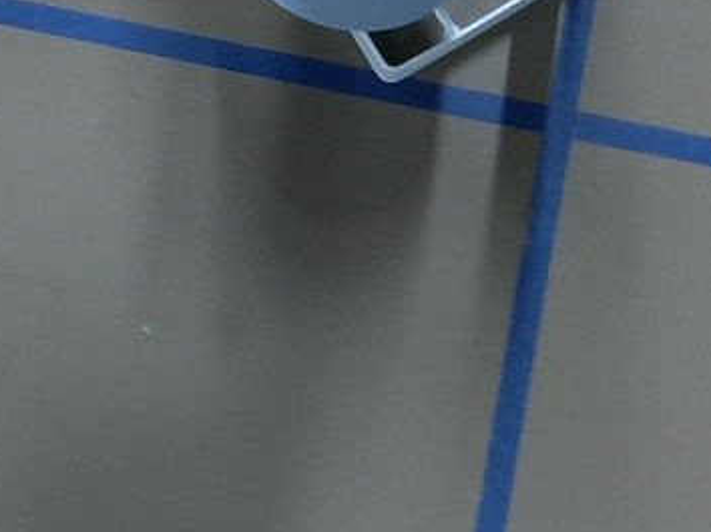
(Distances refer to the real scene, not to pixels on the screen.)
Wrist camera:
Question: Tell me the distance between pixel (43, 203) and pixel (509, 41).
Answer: About 18.2 cm.

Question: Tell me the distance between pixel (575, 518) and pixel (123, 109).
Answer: About 22.2 cm.

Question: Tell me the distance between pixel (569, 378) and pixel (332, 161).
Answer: About 11.6 cm.

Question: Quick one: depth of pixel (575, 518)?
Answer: About 34.4 cm.

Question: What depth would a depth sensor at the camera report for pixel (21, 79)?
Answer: About 33.4 cm.

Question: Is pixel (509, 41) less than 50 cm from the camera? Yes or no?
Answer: Yes.

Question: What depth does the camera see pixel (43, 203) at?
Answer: About 33.5 cm.

